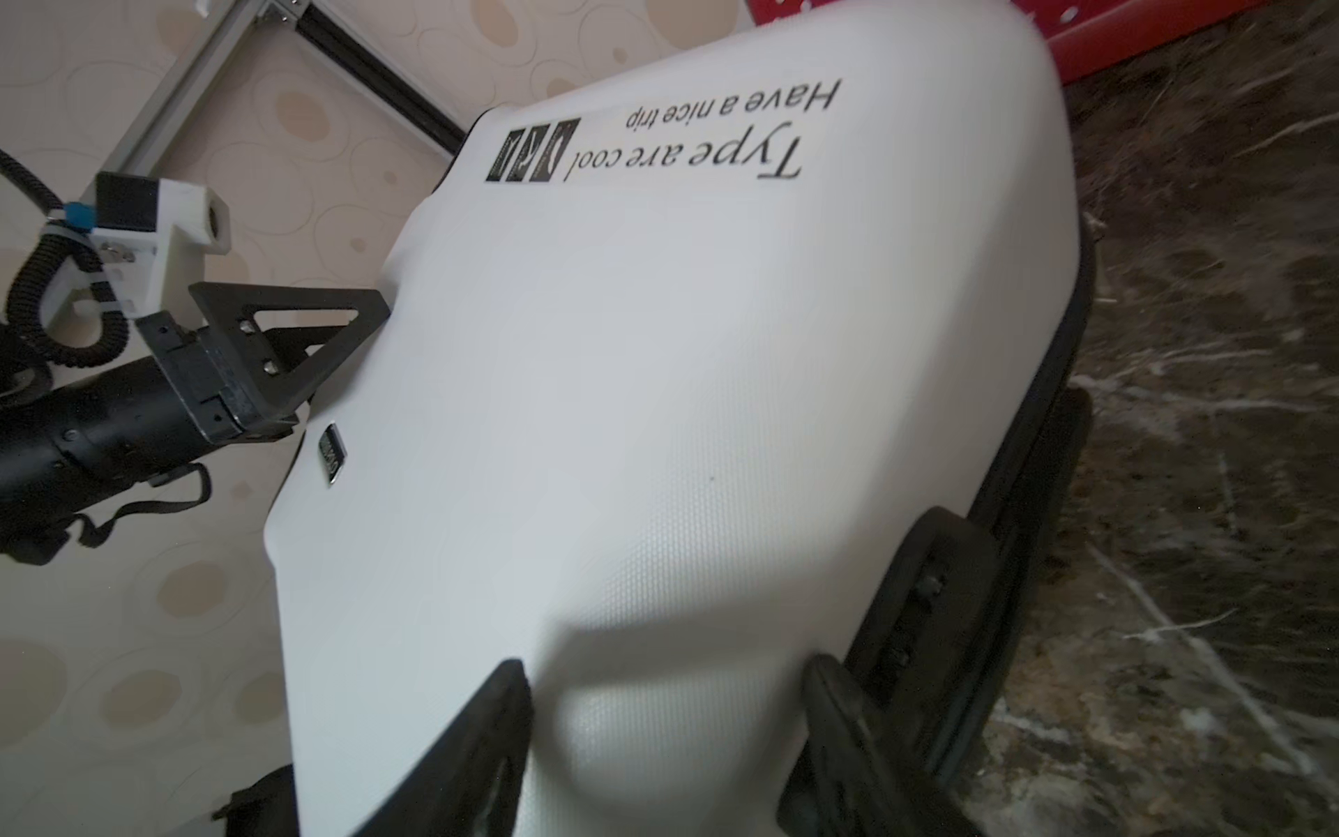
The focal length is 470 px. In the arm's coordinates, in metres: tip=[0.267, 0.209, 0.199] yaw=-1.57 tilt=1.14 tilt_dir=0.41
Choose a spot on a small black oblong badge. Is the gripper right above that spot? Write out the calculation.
Small black oblong badge: at (332, 448)
Spot straight below the gripper: (670, 682)
Gap right in the image ≈ -0.222 m
Gap up in the image ≈ 0.109 m
Image right, in the arm's axes = (cos(yaw), sin(yaw)) = (cos(-1.57), sin(-1.57)) = (0.001, -1.000)
Image up, in the arm's axes = (-sin(yaw), cos(yaw)) = (1.000, 0.001)
Move = gap right × image right + gap up × image up = -0.222 × (0.001, -1.000) + 0.109 × (1.000, 0.001) = (0.109, 0.222) m
New position = tip + move = (0.267, 0.209) + (0.109, 0.222) = (0.376, 0.431) m
Distance to move = √(0.109² + 0.222²) = 0.247 m
Lined up (within 0.02 m)? 0.247 ≥ 0.02, so no
